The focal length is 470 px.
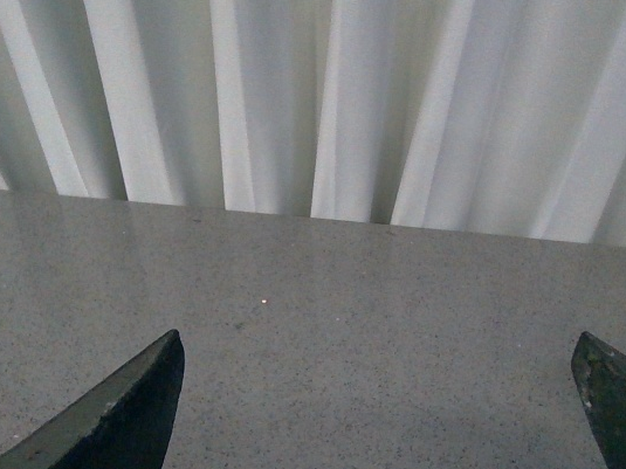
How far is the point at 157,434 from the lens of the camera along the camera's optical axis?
0.086m

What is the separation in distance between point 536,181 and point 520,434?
1.181 ft

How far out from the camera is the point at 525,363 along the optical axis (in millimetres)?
442

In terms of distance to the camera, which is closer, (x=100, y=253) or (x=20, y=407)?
(x=20, y=407)

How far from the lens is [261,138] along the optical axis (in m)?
0.640

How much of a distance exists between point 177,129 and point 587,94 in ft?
1.755

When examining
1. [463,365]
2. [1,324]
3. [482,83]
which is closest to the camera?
[463,365]

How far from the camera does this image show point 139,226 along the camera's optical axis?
691 mm

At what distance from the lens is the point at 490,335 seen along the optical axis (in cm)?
47.7

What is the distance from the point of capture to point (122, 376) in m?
0.082

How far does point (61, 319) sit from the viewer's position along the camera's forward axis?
0.504 meters

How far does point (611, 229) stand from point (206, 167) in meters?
0.593

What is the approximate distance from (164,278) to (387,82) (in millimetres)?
364

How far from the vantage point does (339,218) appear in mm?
699

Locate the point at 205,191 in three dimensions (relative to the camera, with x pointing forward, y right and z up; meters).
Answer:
(0.743, -0.168, 0.068)

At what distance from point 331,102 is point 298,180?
151 mm

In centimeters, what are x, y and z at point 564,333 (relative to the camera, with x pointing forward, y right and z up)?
(47.8, 26.6, -10.5)

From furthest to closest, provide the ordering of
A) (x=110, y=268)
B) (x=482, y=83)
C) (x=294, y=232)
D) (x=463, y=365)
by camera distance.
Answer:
(x=294, y=232) → (x=110, y=268) → (x=482, y=83) → (x=463, y=365)

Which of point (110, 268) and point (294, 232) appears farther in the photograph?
point (294, 232)

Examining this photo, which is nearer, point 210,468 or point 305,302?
point 210,468

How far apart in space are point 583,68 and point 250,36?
0.388 meters

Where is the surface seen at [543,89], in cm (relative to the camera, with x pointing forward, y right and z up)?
(54.8, 27.4, 17.3)

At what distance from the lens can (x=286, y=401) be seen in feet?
1.332
